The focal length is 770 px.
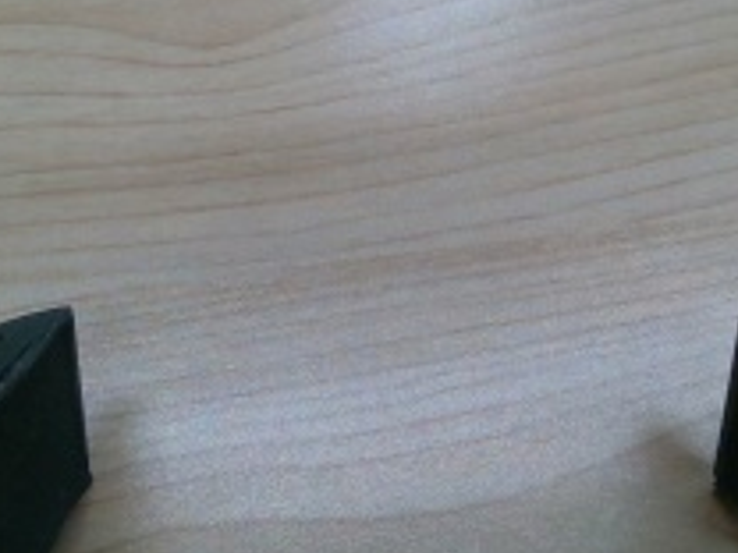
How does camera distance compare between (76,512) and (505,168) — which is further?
(505,168)

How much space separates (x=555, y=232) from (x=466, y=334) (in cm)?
2.3

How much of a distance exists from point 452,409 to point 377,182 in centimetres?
4.0

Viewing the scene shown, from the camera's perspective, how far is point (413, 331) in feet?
0.368

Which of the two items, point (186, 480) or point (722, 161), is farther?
point (722, 161)

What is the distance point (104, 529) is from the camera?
0.096 m

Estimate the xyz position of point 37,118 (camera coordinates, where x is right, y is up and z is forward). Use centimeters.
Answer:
(-5.6, 2.7, 12.9)

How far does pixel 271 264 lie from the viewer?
11.7 cm

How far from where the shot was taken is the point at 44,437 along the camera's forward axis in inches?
3.03

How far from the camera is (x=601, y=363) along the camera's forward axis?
0.111 meters

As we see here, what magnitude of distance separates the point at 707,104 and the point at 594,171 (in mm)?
26

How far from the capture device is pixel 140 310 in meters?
0.112

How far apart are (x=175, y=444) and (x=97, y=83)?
6.8 cm

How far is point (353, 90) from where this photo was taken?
0.134 metres

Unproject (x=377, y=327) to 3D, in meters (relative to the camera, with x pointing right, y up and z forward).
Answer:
(0.001, -0.008, 0.112)

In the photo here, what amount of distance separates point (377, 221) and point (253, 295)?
2.3 cm

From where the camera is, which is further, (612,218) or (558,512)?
(612,218)

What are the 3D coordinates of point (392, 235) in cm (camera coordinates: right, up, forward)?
(0.3, 0.6, 12.0)

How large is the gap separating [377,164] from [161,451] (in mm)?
57

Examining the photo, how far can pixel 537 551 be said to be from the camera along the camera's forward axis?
9.7 centimetres

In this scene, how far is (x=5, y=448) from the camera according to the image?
70 mm
